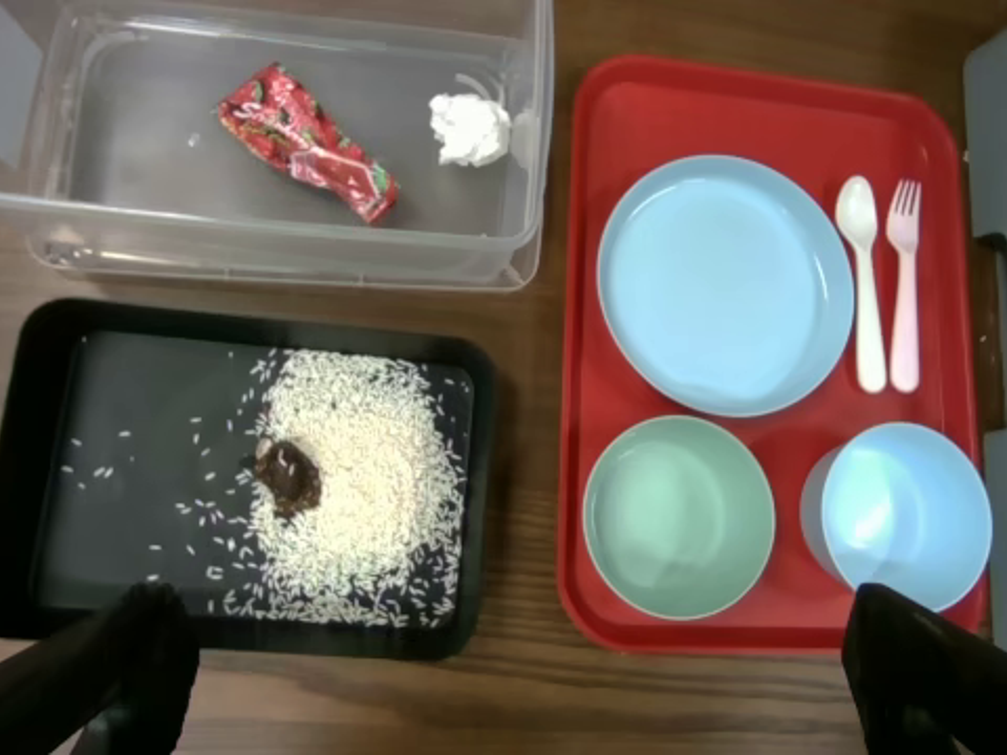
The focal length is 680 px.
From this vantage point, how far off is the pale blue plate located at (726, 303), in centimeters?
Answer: 48 cm
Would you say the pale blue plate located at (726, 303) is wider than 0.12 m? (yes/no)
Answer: yes
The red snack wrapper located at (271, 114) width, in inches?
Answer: 2 in
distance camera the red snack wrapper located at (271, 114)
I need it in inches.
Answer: 18 in
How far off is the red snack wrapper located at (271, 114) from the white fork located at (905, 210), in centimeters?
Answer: 46 cm
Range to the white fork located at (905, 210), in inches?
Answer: 20 in
